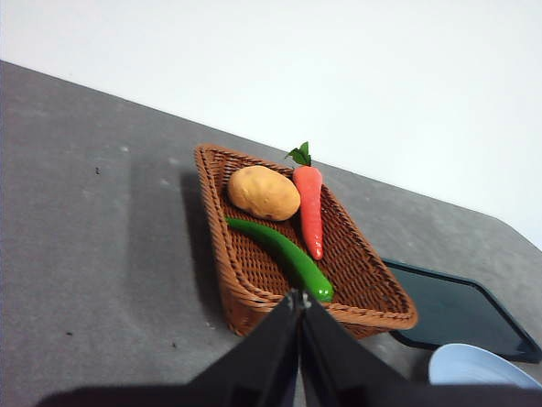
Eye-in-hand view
Q1. The brown woven basket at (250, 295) sits on which side of the fingers, left or right?
A1. left

Q2. Please estimate how far the brown woven basket lies ahead of the gripper tips along its pointing axis. Answer in millimeters. Roughly is fine. Just the number.
A2. 149

Q3. Does the TCP fall short of the pale yellow round food after 600 mm along its heading?
A3. no

Q4. What direction, left or right, puts the gripper in line with the pale yellow round food?
A4. left

Q5. Which way, and how far, should the hand shift sideways to be centered on the green pepper? Answer in millimeters. Roughly is fine.
A5. right 6

